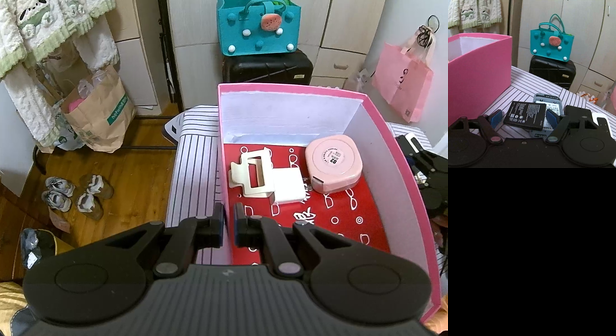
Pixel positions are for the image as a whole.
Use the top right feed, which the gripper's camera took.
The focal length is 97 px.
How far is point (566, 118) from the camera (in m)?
0.084
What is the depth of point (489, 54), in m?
0.115
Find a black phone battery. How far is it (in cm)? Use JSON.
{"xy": [525, 116], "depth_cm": 11.7}
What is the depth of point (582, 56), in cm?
67.1
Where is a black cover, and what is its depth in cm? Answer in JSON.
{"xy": [576, 111], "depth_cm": 15.6}
